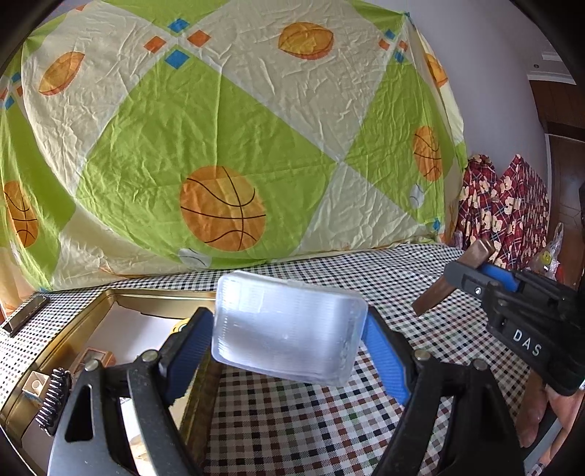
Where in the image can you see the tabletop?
[402, 293]

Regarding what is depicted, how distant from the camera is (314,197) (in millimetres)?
428

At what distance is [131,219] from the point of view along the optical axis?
1.104 ft

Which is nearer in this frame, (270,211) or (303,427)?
(303,427)

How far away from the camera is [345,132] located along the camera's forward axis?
40.8 centimetres

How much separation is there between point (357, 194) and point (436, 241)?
1.101 ft

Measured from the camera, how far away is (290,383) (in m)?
0.189

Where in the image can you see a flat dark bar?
(26,317)

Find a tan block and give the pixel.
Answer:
[36,386]

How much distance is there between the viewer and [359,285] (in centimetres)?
37.0

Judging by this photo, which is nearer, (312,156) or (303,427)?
(303,427)

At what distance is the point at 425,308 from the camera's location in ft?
0.546

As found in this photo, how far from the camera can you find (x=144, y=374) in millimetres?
57

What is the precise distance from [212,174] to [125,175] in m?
0.165

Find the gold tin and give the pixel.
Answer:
[91,304]

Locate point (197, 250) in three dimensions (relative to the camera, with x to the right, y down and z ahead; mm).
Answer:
(-165, 1, 395)

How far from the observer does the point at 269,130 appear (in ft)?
1.193

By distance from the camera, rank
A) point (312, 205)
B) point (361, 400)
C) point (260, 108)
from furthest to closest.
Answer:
point (312, 205), point (260, 108), point (361, 400)

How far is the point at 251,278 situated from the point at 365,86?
520 mm

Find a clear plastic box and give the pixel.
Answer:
(287,330)

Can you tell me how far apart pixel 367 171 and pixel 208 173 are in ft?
1.083

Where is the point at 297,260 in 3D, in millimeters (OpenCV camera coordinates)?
(25, 22, 477)
